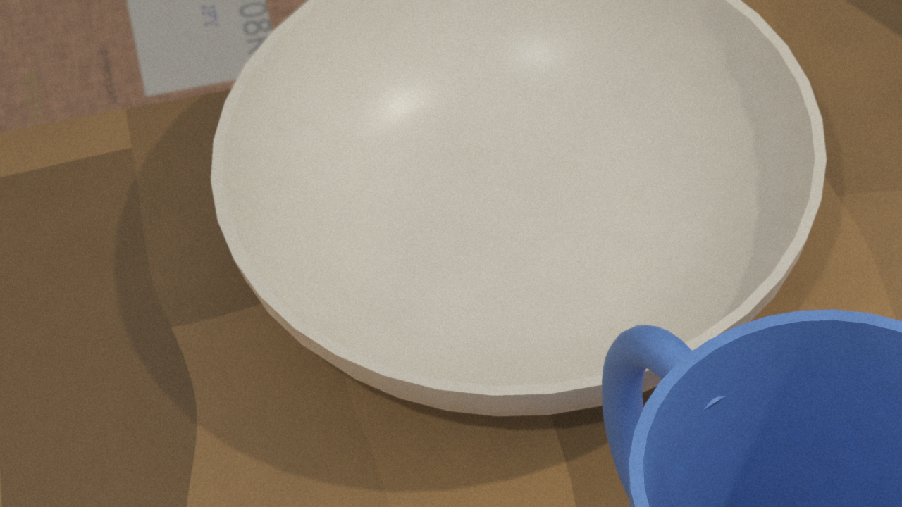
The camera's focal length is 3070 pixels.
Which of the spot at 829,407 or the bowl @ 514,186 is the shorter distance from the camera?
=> Closer: the spot at 829,407
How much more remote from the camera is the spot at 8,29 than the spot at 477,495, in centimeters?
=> Close to 105.6 centimetres.
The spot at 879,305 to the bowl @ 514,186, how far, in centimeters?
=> My estimate is 10.7 centimetres.
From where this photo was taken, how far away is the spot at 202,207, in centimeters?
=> About 86.4 centimetres from the camera.
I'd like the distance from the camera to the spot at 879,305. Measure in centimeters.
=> I'd estimate 82.9 centimetres.
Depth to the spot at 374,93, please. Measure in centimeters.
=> It's 86.7 centimetres away.
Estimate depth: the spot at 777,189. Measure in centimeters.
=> It's about 82.7 centimetres away.
